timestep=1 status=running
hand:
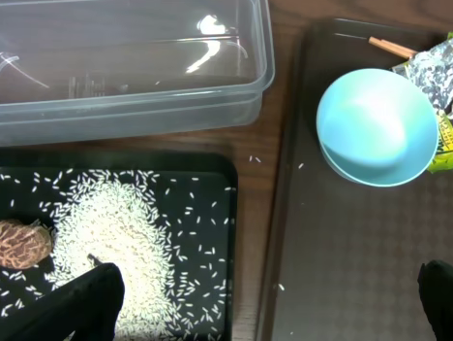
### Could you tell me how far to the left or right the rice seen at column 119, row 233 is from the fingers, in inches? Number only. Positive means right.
-6.0

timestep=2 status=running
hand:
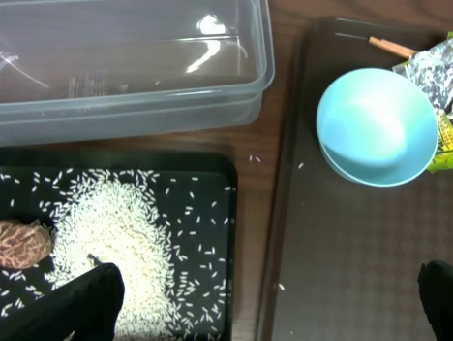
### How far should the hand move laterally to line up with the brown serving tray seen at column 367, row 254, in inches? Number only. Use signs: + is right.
3.8

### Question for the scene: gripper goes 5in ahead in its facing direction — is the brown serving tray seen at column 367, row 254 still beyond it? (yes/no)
Yes

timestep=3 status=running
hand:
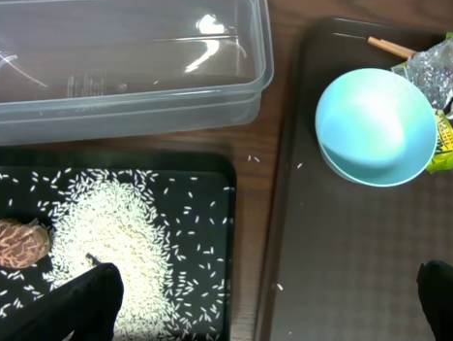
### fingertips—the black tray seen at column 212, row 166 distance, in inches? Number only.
9.7

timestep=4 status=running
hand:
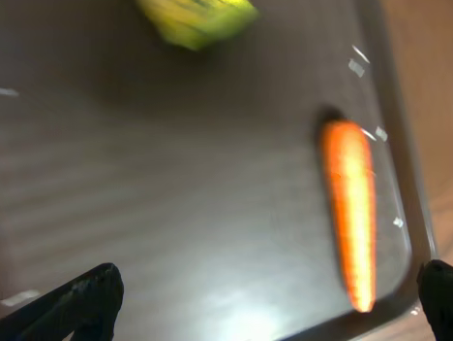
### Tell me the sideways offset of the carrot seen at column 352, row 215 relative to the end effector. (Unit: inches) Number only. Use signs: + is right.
2.2

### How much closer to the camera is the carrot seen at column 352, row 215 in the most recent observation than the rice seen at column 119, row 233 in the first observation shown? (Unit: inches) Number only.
3.6

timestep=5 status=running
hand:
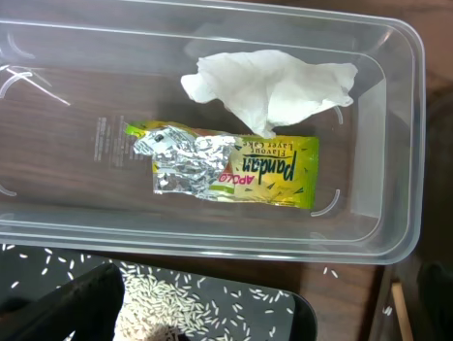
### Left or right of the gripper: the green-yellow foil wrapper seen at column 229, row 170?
left

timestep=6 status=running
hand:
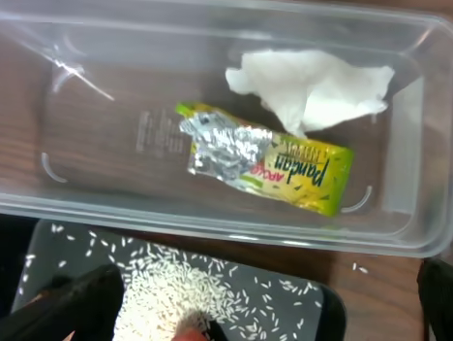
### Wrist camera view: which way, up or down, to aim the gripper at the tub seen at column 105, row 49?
up

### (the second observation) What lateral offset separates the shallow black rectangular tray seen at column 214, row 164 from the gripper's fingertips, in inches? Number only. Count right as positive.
-2.4

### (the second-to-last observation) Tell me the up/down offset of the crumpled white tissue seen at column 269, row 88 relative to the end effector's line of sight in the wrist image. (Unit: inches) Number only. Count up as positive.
1.1

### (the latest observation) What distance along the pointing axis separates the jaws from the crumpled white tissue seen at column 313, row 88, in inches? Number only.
5.7

